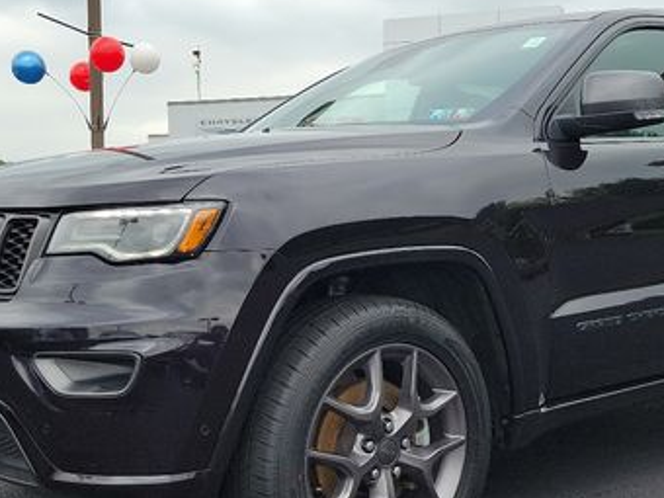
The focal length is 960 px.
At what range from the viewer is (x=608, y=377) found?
317 centimetres

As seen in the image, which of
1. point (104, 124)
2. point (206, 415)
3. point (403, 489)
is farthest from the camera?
point (104, 124)

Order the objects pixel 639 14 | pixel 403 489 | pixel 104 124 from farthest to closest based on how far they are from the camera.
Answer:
1. pixel 104 124
2. pixel 639 14
3. pixel 403 489

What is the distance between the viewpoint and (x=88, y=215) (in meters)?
2.38

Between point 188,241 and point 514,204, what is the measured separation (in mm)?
1046

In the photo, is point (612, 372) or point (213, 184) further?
point (612, 372)

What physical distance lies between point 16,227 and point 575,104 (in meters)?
1.81

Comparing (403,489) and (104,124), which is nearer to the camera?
(403,489)

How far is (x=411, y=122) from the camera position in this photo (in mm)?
3228

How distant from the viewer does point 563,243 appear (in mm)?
2972

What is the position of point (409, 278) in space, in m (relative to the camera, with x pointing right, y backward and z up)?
(0.23, -2.83, -0.09)

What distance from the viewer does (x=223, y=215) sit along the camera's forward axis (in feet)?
7.72

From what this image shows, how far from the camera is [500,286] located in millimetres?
2808

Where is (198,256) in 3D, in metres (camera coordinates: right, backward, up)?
(-0.32, -2.30, -0.02)

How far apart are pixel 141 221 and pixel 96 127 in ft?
45.6

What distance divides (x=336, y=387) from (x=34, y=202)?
0.91 meters

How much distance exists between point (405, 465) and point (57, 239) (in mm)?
1108

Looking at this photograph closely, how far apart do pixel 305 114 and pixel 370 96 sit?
11.2 inches

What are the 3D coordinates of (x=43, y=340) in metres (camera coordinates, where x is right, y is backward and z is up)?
(-0.67, -2.27, -0.22)

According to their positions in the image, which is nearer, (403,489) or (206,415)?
(206,415)

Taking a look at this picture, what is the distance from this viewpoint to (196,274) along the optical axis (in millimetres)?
2287

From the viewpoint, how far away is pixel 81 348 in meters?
2.25

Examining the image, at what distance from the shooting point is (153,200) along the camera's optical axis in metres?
2.35
